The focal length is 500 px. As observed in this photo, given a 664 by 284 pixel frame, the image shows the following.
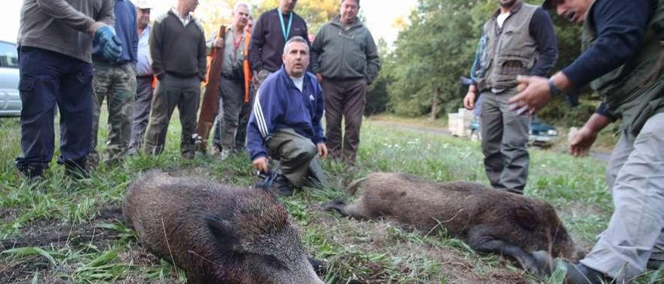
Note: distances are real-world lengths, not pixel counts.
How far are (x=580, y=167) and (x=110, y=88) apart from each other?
9.27 metres

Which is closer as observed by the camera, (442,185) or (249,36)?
(442,185)

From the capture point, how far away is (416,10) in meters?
39.8

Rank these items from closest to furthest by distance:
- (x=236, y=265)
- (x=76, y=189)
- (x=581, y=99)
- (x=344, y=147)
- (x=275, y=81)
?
(x=236, y=265)
(x=76, y=189)
(x=275, y=81)
(x=344, y=147)
(x=581, y=99)

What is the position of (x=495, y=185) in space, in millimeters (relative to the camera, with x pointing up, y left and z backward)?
(-484, -1830, -5539)

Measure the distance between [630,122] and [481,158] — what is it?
7.32 meters

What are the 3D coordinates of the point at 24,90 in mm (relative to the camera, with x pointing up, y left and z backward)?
(428, 2574, -4148)

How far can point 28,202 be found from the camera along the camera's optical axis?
13.0 ft

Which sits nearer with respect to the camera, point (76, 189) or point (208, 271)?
point (208, 271)

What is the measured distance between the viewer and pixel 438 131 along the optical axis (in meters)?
29.2

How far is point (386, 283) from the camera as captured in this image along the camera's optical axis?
2.83 meters

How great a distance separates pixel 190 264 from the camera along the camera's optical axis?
9.30 feet

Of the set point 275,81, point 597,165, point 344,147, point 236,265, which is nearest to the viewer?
point 236,265

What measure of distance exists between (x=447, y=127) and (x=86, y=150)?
1146 inches

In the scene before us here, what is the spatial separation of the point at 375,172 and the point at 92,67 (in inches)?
116

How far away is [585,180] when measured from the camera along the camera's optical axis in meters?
7.75

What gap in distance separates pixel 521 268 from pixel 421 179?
1.57 meters

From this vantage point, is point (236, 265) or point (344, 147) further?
point (344, 147)

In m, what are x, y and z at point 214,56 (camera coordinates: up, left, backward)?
(1.19, 1.64, -6.91)

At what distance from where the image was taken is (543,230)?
389 cm

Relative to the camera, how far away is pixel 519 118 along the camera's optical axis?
16.6 ft

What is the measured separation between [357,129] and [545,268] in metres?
3.81

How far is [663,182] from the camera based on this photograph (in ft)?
9.36
